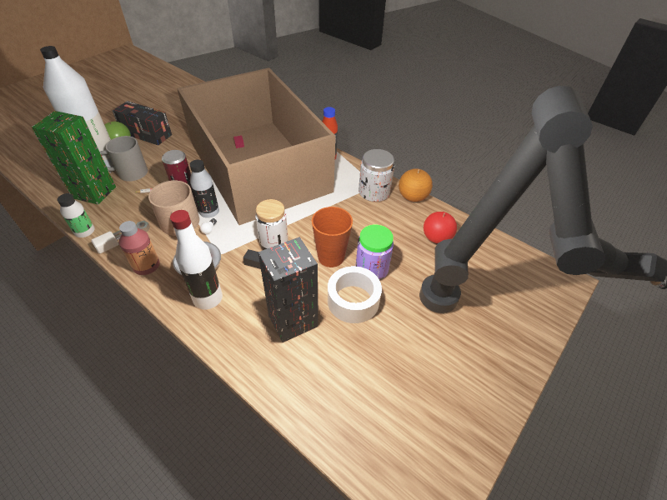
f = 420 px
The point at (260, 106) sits 123.9 cm from the camera.
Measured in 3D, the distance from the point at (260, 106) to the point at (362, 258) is 64.5 cm.
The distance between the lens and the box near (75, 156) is 93.8 cm.
